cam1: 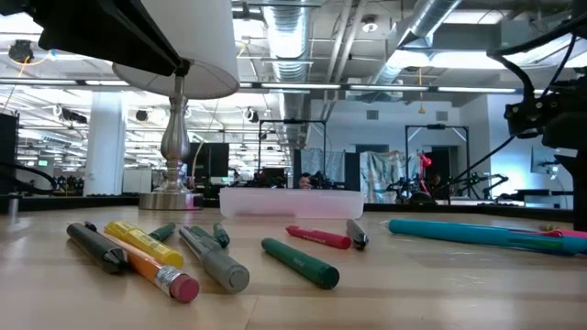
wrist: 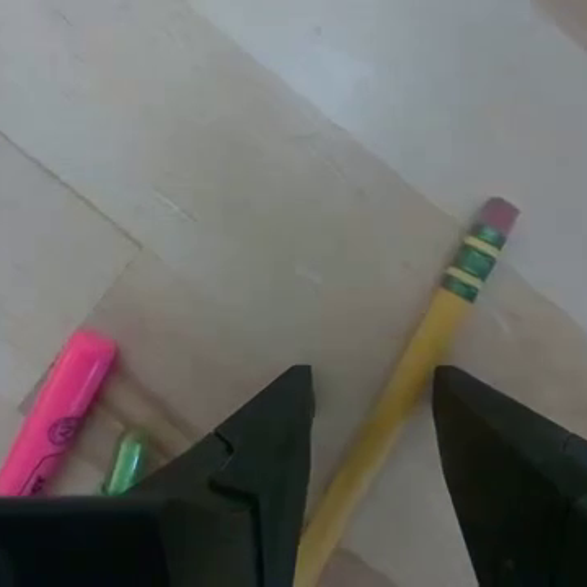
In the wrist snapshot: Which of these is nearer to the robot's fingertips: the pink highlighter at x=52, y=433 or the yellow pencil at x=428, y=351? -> the yellow pencil
